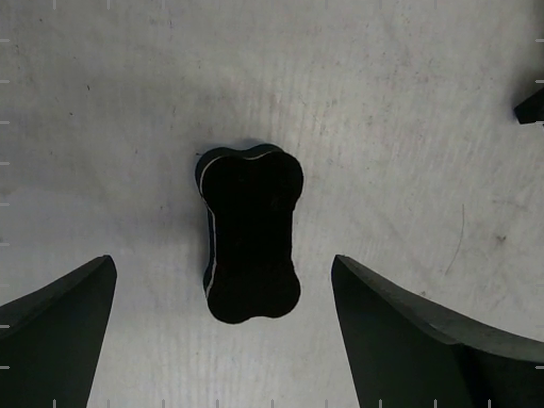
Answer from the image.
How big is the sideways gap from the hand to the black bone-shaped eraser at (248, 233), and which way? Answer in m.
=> right by 0.010
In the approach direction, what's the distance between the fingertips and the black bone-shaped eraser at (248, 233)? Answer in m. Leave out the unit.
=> 0.016
